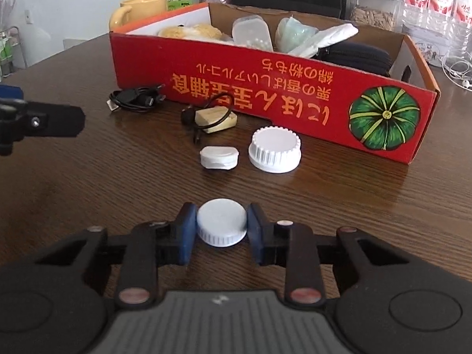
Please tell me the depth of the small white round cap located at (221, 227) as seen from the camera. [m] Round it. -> The small white round cap located at (221, 227) sits about 0.14 m away.
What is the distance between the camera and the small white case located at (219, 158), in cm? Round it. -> About 21 cm.
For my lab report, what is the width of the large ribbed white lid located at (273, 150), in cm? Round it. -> About 4 cm across.
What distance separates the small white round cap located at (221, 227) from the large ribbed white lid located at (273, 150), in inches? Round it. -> roughly 4 in
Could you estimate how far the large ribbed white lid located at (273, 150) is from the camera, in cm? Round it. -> I'd say 21 cm.
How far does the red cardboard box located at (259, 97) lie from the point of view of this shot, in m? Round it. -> 0.25 m from the camera.
